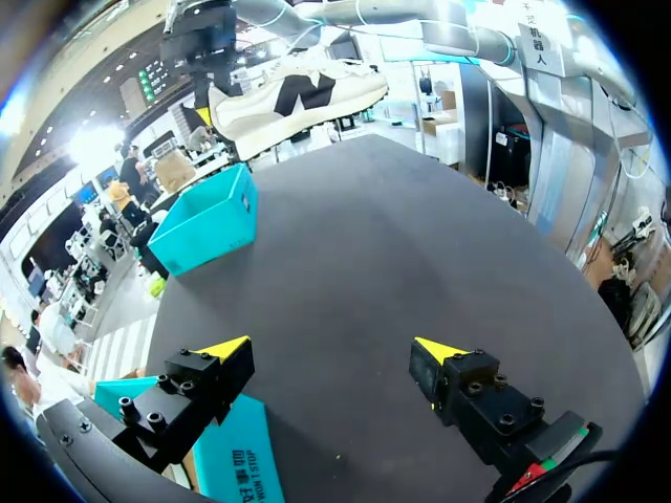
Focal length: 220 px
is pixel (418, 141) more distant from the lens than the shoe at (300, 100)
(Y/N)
Y.

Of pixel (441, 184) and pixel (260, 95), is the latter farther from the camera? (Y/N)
N.

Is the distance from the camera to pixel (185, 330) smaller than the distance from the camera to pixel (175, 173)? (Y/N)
Y.

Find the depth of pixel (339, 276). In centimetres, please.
40.9 cm or so.

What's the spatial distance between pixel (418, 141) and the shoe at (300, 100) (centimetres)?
Around 230.1 cm.

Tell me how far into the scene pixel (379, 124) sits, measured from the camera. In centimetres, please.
Approximately 417.3 cm.

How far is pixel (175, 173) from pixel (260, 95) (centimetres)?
Looks like 218.3 cm.

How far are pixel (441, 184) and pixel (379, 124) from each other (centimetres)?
About 457.5 cm apart.

